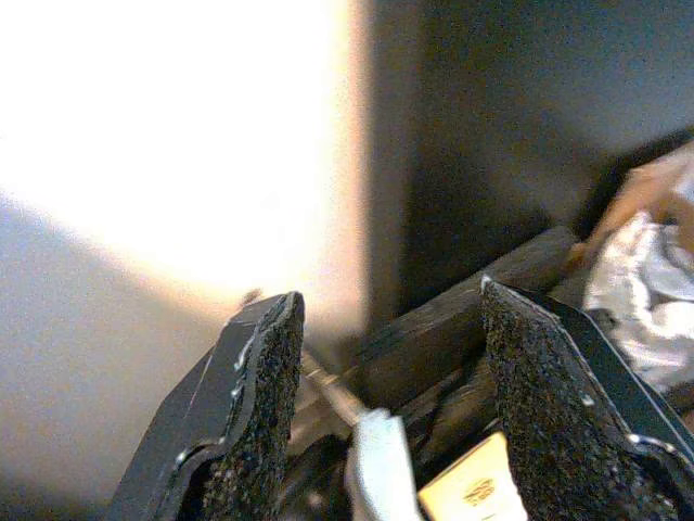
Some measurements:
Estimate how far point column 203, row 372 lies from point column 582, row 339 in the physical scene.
0.062 metres
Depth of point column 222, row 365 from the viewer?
0.072 metres
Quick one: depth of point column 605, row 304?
0.461 metres
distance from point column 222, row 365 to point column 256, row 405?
0.009 metres
